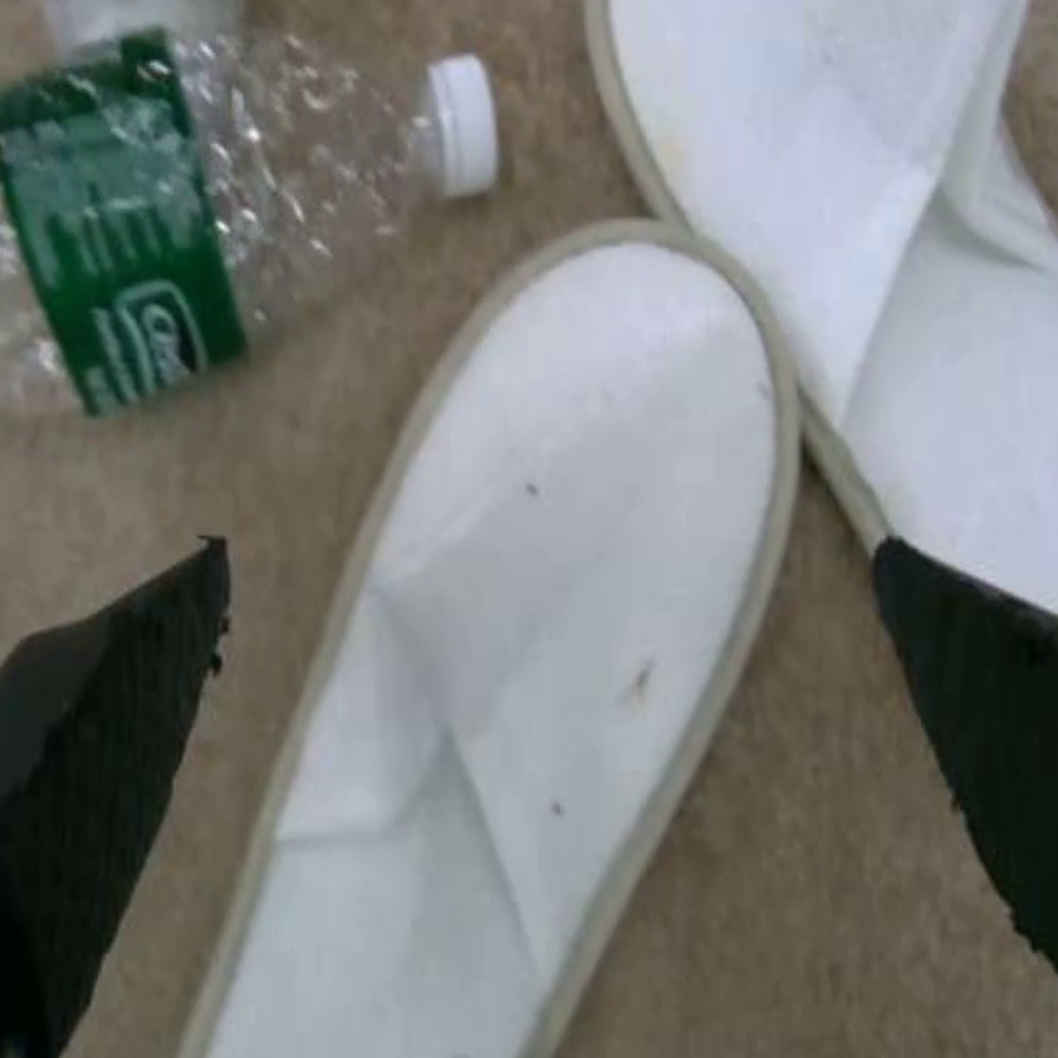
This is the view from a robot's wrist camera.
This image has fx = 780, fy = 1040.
How wide is the green label where the fingers would close on it? Roughly is fine.
=> 5 centimetres
Where along the depth axis is the green label, counting from the camera? Roughly is fine.
=> 20 centimetres
